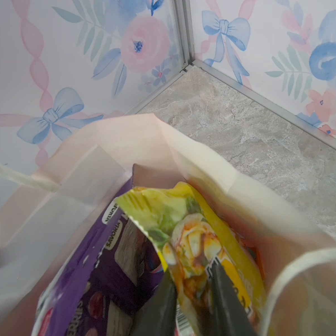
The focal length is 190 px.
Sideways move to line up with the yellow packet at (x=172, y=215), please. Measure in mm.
It comes to 11 mm to the left.

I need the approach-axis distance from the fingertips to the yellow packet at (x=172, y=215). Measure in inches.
Approximately 0.7 in.

